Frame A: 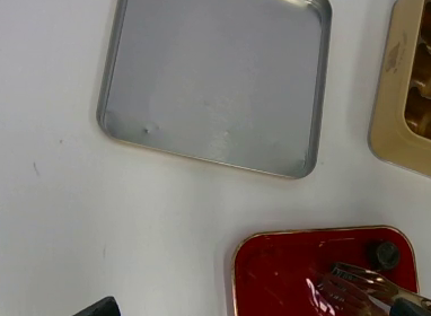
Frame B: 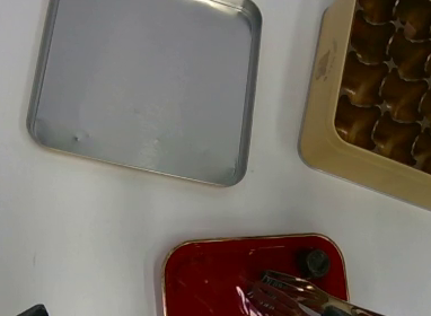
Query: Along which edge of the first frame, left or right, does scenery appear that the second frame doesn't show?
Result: left
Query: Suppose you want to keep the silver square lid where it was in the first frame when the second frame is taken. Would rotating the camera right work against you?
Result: yes
